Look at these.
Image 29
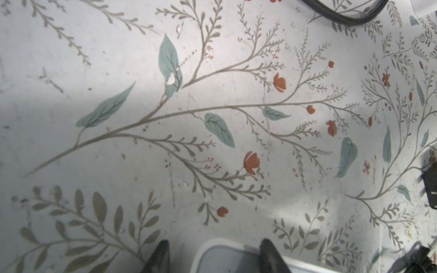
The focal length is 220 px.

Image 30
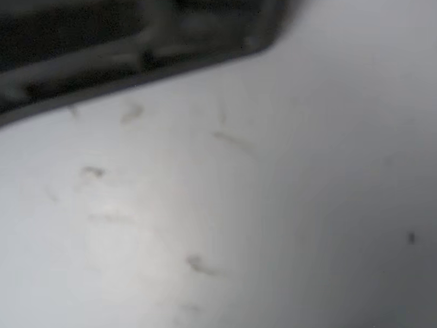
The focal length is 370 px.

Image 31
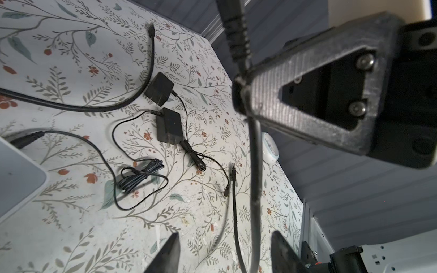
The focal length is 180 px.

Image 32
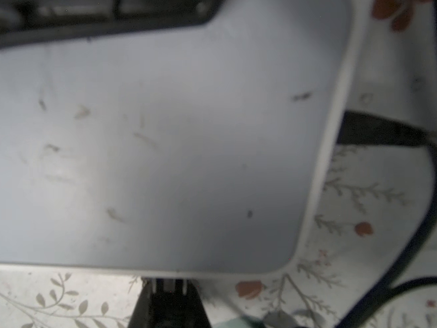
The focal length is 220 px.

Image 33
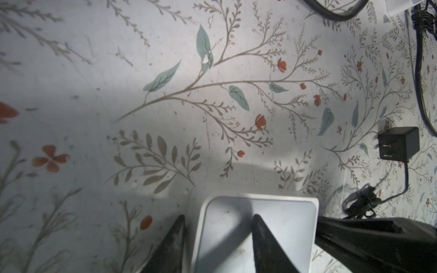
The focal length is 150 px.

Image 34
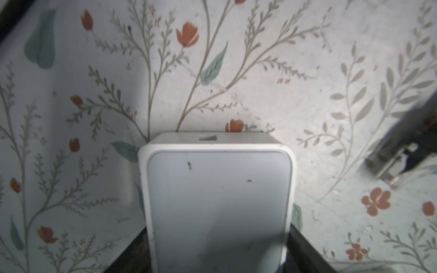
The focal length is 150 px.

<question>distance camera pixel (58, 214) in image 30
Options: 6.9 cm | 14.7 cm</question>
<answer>6.9 cm</answer>
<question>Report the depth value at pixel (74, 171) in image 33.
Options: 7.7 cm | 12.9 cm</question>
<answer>7.7 cm</answer>
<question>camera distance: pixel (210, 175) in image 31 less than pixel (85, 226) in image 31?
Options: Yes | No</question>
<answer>No</answer>
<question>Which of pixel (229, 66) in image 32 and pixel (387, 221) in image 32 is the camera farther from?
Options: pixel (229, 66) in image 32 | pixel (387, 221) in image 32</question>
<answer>pixel (387, 221) in image 32</answer>
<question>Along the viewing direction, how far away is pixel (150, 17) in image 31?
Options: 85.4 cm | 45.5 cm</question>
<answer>45.5 cm</answer>
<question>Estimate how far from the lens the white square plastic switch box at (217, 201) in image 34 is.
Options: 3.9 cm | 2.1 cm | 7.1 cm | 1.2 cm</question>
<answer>7.1 cm</answer>
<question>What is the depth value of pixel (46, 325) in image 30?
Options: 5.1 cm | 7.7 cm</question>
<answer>7.7 cm</answer>
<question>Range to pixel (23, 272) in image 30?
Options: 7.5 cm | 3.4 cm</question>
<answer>7.5 cm</answer>
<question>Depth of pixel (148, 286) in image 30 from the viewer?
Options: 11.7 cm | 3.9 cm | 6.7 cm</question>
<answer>6.7 cm</answer>
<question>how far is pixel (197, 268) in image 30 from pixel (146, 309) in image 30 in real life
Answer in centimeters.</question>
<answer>1.3 cm</answer>
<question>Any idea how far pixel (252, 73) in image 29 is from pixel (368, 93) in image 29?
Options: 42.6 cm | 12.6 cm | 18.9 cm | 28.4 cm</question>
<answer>12.6 cm</answer>
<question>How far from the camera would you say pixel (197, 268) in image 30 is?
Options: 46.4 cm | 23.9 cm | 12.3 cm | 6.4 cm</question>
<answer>6.4 cm</answer>
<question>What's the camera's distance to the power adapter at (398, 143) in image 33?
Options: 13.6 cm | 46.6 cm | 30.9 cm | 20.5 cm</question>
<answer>20.5 cm</answer>
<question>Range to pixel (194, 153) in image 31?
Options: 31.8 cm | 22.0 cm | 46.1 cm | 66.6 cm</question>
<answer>31.8 cm</answer>
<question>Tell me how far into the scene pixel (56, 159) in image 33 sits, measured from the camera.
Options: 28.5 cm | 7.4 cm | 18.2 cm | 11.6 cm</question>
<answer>7.4 cm</answer>
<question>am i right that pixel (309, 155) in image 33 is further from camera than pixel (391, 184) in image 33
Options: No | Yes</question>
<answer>No</answer>
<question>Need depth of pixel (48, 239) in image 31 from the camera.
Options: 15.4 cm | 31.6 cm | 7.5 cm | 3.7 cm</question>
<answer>15.4 cm</answer>
